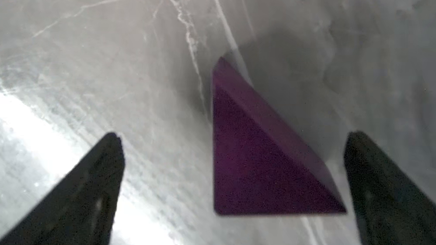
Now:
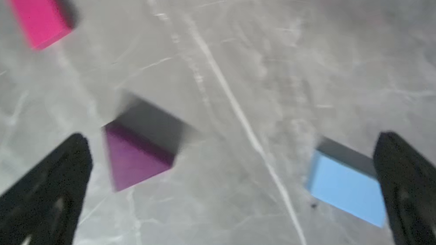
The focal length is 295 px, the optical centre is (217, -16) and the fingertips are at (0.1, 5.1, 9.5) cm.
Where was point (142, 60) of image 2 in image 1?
out of view
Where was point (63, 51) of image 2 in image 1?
out of view
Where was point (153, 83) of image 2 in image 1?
[104, 33]
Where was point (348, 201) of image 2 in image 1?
out of view
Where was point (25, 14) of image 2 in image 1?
out of view
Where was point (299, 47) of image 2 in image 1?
[418, 13]
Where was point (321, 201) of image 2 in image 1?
out of view
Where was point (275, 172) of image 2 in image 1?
out of view
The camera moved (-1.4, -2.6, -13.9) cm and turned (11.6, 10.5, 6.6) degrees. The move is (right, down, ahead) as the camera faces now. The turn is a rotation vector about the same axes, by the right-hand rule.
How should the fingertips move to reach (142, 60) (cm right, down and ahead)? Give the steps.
Same point in image 1: out of view, so can't triangulate
Depth by eye ≈ 25.4 cm
Right of the camera ≈ -6.5 cm
Down from the camera ≈ 6.1 cm
From the fingertips = (right, down, depth) − fingertips = (-6.5, 6.1, 25.4) − (0.1, 5.1, 9.5) = (-6.6, 1.0, 15.9) cm
Is that point where the fingertips would close? no
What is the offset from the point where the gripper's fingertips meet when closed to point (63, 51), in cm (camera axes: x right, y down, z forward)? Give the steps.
Same point in image 1: out of view, so can't triangulate
Depth by eye ≈ 25.0 cm
Right of the camera ≈ -13.1 cm
Down from the camera ≈ 5.3 cm
From the fingertips = (right, down, depth) − fingertips = (-13.1, 5.3, 25.0) − (0.1, 5.1, 9.5) = (-13.2, 0.2, 15.5) cm
Is that point where the fingertips would close? no
